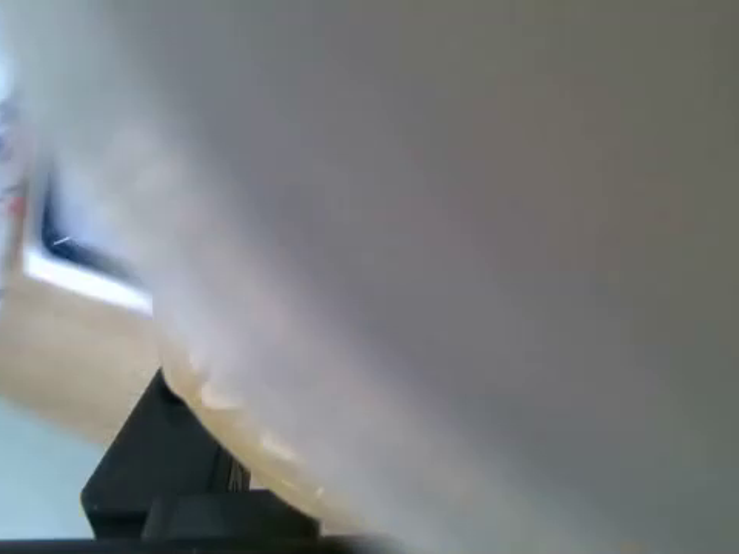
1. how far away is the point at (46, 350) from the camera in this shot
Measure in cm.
About 29.4 cm
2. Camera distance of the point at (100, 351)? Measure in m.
About 0.286 m
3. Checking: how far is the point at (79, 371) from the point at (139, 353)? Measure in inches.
About 1.7 in
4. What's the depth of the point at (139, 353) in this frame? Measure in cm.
About 28.1 cm
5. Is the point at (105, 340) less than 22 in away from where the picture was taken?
Yes
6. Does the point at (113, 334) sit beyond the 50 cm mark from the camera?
No
